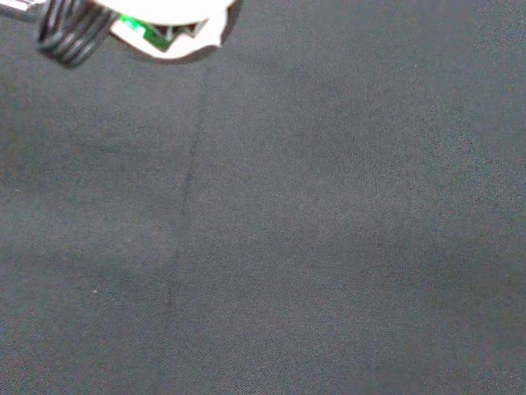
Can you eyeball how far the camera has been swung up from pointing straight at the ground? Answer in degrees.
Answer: 33
